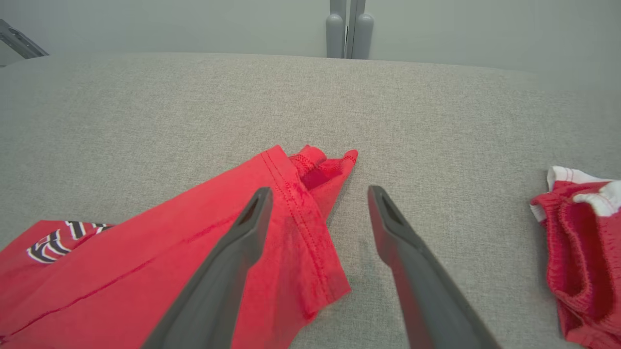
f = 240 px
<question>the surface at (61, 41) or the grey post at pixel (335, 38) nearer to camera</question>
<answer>That would be the grey post at pixel (335, 38).</answer>
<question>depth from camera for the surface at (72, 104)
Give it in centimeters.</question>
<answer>Around 31 centimeters.</answer>
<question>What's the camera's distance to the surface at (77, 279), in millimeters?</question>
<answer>About 158 millimeters.</answer>
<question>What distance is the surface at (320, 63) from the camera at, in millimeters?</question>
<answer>326 millimeters from the camera.</answer>
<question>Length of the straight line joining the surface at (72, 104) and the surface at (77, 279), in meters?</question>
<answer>Looks like 0.28 meters.</answer>
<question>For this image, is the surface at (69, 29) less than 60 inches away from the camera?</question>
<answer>Yes</answer>
